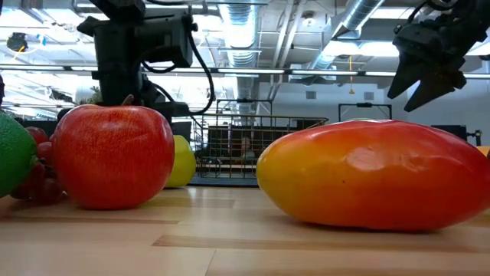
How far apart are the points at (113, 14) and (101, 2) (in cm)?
2.2
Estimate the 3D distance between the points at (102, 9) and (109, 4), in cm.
1.5
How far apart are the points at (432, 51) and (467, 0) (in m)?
0.11
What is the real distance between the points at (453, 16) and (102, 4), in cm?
50.7
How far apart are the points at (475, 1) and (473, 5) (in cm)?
0.7
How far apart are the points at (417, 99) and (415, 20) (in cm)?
13.4
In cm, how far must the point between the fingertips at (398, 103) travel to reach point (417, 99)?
4.8
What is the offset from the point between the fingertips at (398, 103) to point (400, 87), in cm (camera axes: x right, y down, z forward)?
-2.3, -2.0, -4.2
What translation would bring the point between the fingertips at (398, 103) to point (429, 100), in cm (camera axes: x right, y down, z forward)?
5.7, -0.6, 0.6
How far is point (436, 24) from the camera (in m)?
0.39
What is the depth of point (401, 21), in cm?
41.8
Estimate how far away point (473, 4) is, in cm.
36.0
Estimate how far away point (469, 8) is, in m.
0.36
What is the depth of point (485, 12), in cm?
35.5
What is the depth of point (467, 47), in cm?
37.4
